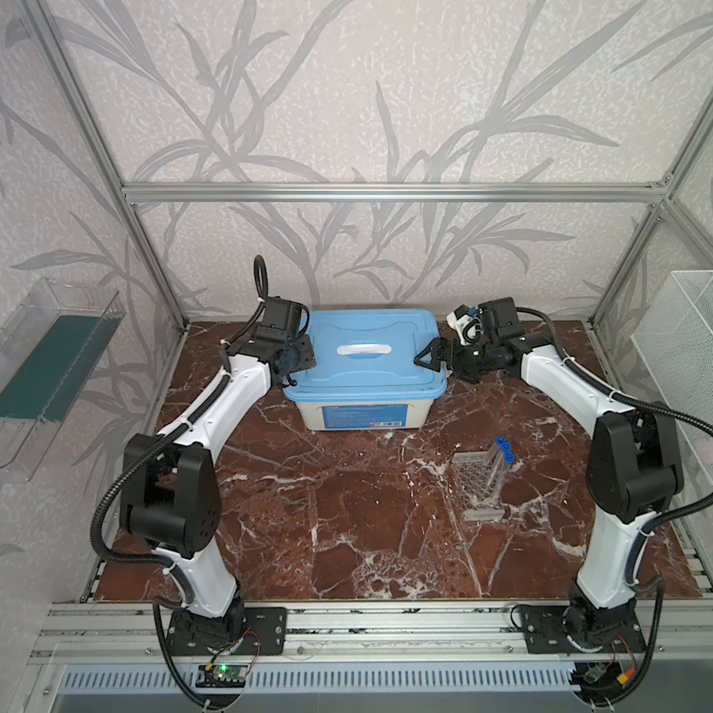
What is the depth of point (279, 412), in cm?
105.3
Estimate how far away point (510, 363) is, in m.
0.71
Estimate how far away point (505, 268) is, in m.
1.16
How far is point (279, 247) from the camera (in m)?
1.10
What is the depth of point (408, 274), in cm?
117.3
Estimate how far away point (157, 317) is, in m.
1.18
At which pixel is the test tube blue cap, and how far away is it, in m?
(505, 447), 0.804 m
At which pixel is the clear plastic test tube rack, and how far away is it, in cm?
(480, 479), 91.1 cm
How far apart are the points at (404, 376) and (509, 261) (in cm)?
48.8
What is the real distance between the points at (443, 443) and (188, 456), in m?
0.64
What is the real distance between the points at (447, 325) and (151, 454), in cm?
61.9
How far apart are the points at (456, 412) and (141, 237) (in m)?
0.85
